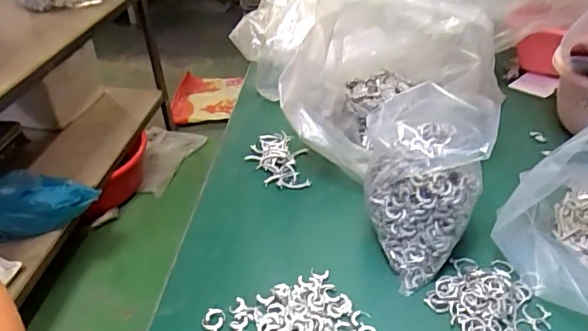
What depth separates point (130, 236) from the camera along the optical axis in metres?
1.475

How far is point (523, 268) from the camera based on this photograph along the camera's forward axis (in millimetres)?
405

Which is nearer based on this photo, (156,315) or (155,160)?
(156,315)

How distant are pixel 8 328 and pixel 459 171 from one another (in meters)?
0.333

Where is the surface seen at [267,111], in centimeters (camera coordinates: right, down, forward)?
(-3.3, -6.8, 61.7)

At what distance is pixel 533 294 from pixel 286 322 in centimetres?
19.5

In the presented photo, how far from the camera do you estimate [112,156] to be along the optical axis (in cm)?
157.9

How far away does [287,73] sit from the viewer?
1.538ft

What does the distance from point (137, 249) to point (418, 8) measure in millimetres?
1206

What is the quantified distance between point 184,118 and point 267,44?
55.25 inches

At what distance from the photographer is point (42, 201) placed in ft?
3.811

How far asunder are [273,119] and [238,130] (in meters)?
0.044

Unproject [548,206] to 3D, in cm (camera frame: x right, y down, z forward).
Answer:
(23.9, 3.8, 45.9)

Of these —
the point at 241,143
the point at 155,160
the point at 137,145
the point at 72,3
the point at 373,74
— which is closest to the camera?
the point at 241,143

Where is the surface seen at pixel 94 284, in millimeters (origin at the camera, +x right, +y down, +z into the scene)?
(-554, 331, 1360)

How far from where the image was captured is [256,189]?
19.84 inches

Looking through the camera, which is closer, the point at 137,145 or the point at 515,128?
the point at 515,128

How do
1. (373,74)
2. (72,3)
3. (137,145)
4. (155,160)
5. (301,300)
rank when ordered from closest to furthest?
1. (301,300)
2. (373,74)
3. (72,3)
4. (137,145)
5. (155,160)

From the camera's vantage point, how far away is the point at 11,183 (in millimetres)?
1177

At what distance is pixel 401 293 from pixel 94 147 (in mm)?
1392

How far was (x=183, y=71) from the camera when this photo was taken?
240.6cm

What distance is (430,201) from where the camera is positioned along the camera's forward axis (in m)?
0.380

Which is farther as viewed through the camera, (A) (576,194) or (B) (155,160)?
(B) (155,160)
